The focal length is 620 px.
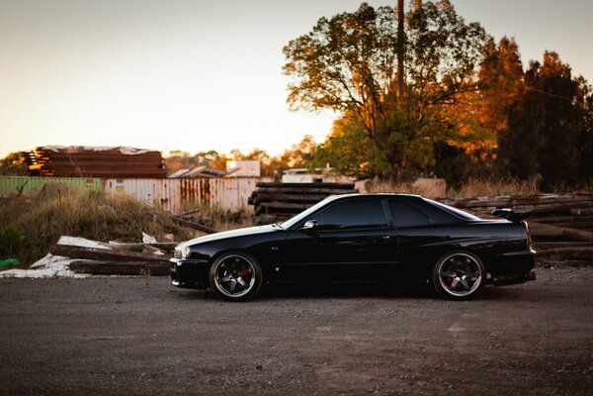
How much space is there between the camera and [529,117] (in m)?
39.5

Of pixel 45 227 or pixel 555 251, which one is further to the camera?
pixel 45 227

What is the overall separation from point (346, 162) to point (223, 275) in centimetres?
2444

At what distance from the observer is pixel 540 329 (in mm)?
6605

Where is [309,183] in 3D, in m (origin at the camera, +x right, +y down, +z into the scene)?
(0.43, -0.46, 20.05)

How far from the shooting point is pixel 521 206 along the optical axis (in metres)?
14.8

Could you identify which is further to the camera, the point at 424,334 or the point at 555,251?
the point at 555,251

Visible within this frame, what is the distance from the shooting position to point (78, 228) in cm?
1534

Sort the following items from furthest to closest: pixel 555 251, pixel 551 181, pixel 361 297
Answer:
pixel 551 181 → pixel 555 251 → pixel 361 297

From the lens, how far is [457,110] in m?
33.0

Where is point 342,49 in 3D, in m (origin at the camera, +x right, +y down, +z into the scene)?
(2.40, -7.72, 32.31)

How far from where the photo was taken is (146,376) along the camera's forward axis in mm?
4918

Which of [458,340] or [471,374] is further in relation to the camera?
[458,340]

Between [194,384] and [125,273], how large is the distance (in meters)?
7.70

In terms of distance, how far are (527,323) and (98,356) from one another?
4584mm

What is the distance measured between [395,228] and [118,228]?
9238 millimetres

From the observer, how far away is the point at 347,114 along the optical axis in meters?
33.3

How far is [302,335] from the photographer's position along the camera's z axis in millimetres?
6426

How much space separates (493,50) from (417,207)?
27.0 meters

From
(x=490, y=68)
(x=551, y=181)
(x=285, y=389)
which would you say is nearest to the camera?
(x=285, y=389)

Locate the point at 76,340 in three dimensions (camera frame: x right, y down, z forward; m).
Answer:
(-2.22, 1.43, 6.23)

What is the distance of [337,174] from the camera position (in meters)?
34.2

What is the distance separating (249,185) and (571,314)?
125ft
